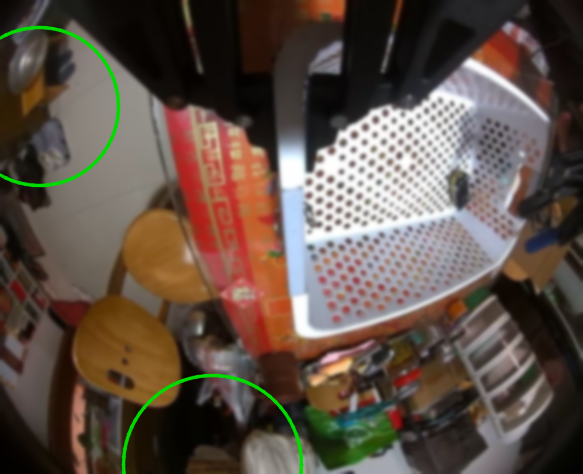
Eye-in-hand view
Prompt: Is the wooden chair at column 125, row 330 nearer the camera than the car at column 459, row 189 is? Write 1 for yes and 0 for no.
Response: 0

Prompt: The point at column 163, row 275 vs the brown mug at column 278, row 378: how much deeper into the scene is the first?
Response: Estimated 32.5 cm.

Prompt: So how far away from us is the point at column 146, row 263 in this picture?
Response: Somewhere near 67.9 cm.

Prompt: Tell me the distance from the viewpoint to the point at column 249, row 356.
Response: Looks like 44.2 cm.

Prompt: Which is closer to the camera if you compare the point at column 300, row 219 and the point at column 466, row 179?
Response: The nearer one is the point at column 300, row 219.

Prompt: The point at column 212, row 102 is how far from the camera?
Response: About 6.7 cm.

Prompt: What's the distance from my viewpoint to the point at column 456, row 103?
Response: Depth: 19.2 cm.

